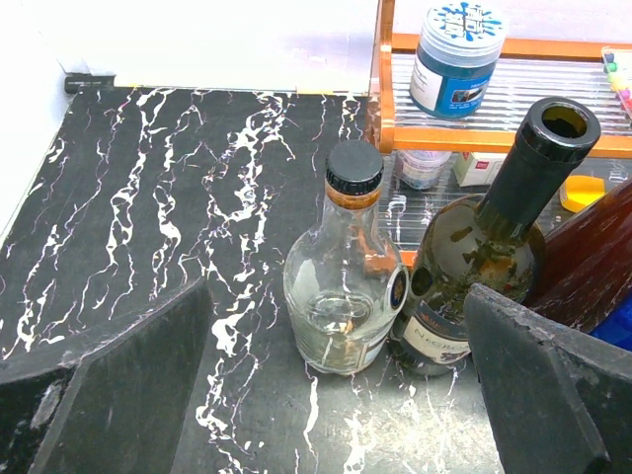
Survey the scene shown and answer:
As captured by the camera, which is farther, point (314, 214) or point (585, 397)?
point (314, 214)

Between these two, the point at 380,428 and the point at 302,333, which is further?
the point at 380,428

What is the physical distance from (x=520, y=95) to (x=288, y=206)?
266 mm

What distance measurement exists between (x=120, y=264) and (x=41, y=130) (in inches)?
9.89

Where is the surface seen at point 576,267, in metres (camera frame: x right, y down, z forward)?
(0.160, 0.019, 0.252)

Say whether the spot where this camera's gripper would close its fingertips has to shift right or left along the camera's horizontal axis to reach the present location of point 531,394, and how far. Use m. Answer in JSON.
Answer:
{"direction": "right", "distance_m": 0.043}

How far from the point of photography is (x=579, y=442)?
0.247 ft

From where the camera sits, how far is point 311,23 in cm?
54.4

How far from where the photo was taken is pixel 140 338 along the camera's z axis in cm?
10.0

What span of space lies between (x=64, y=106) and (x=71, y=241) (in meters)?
0.254

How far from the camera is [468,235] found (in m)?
0.235

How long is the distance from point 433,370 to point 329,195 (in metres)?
0.233

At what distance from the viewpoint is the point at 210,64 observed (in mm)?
600

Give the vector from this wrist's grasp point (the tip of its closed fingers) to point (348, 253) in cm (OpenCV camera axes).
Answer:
(1.2, -1.0, 10.1)

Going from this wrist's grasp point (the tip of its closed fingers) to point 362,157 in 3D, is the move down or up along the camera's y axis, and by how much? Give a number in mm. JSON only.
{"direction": "up", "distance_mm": 57}

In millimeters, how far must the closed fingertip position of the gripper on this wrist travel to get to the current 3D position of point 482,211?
114

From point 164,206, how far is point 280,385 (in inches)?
9.72

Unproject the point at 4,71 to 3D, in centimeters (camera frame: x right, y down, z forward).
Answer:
(-36.8, -19.6, 52.5)

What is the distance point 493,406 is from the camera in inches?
4.71

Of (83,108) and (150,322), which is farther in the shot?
(83,108)

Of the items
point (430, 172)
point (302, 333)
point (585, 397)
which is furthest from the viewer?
point (430, 172)

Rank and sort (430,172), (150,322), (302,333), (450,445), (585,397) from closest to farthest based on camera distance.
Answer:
(585,397), (150,322), (302,333), (450,445), (430,172)

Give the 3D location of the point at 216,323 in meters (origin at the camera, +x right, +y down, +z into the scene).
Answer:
(-0.097, 0.085, 0.428)

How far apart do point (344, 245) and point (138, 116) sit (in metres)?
0.448

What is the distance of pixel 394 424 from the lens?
0.375 metres

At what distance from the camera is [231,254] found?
1.535ft

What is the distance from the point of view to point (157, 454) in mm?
110
